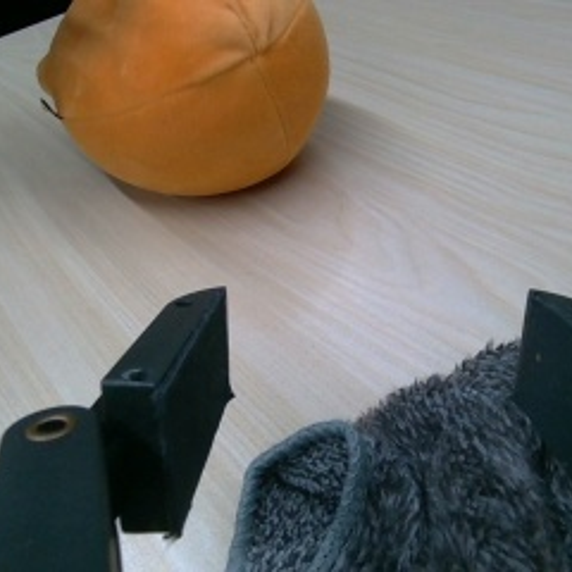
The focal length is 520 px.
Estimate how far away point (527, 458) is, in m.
0.125
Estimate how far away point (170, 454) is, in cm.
7.1
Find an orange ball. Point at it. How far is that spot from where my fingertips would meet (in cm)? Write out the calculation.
Where the fingertips would meet: at (364, 316), depth ~ 11.2 cm
Orange ball: at (184, 79), depth ~ 20.2 cm
Forward = object depth - fingertip depth = 20.2 - 11.2 = 9.0 cm
Right of the fingertips ~ -6.3 cm
Down from the fingertips ~ -8.7 cm
Straight-line distance = sqrt(forward**2 + right**2 + down**2) = sqrt(9.0**2 + (-6.3)**2 + (-8.7)**2) = 14.0 cm
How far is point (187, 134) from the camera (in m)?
0.214
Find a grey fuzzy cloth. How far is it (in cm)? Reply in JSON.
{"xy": [423, 487], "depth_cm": 12.5}
